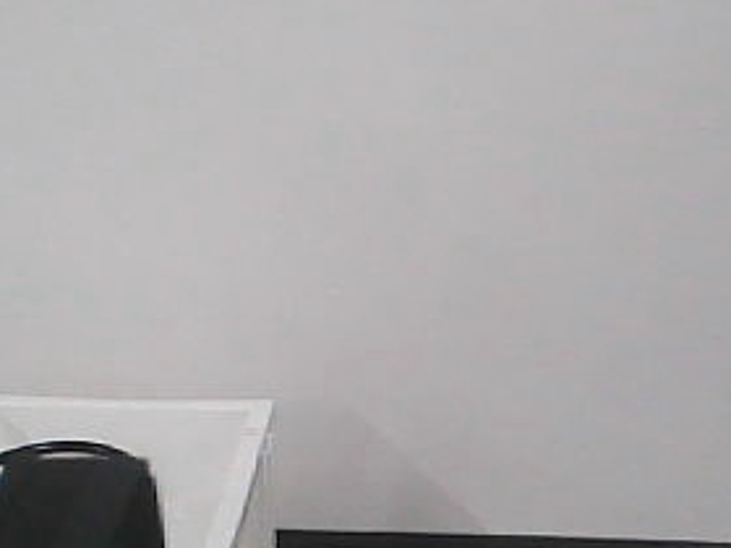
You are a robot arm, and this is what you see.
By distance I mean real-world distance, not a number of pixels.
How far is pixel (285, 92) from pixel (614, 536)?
Around 32.7 cm.
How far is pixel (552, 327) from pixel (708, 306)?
Around 8.9 cm.
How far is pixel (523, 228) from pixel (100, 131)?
Around 23.6 cm.
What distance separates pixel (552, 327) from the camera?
Looks like 73.5 cm.
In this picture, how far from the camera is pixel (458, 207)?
Approximately 71.5 cm.
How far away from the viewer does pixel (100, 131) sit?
I'd estimate 71.9 cm.
